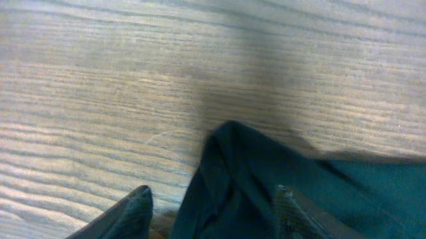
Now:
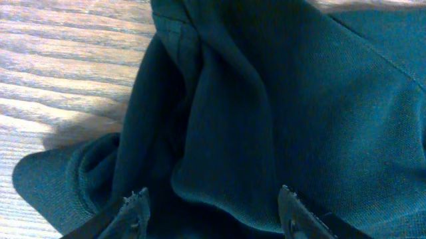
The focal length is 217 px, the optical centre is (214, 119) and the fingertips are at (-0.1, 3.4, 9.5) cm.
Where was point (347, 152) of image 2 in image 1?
out of view
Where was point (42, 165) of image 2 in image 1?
out of view
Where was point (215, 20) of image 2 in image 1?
[244, 167]
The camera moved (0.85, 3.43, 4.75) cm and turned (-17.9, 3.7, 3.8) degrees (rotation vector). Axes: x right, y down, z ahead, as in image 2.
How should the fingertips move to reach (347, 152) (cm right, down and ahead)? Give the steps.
Match in image 1: out of view, so can't triangulate
Depth by eye ≈ 12.9 cm
Right of the camera = (x − centre x) × depth ÷ focal length = (347 − 214) × 12.9 ÷ 217 = 7.9 cm
Down from the camera = (y − centre y) × depth ÷ focal length = (152 − 119) × 12.9 ÷ 217 = 2.0 cm
Offset = (right, down, depth) − fingertips = (7.9, 2.0, 12.9) − (-0.1, 3.4, 9.5) = (8.0, -1.4, 3.4) cm
Would closing now pinch that exact spot? no
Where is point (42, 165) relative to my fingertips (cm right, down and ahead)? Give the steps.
Match in image 1: out of view, so can't triangulate
Depth by eye ≈ 11.5 cm
Right of the camera ≈ -9.3 cm
Down from the camera ≈ 2.5 cm
Offset = (right, down, depth) − fingertips = (-9.3, 2.5, 11.5) − (-0.1, 3.4, 9.5) = (-9.2, -0.9, 2.0) cm
Would closing now pinch that exact spot? no
